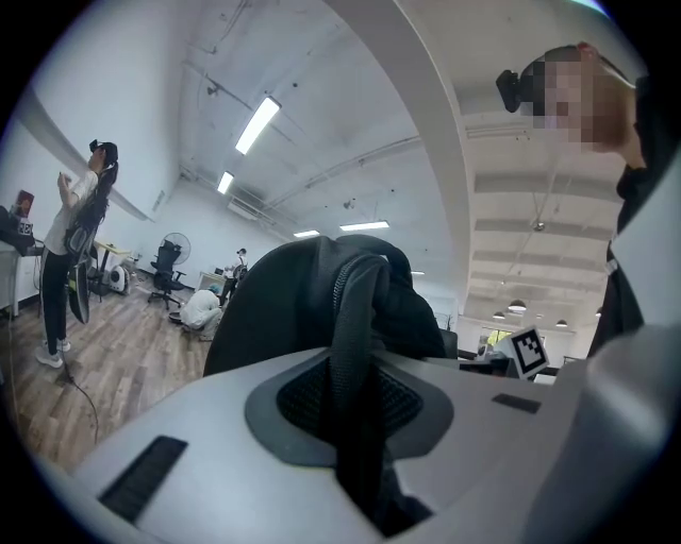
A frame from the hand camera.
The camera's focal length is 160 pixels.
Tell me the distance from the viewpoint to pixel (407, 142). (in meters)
1.826 m.
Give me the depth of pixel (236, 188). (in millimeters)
4021 mm.
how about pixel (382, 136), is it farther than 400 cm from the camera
Nope.
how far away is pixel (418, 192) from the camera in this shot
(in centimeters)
294.3 cm.
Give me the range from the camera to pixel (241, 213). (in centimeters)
464.7 cm.
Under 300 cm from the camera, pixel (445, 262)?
Nope.
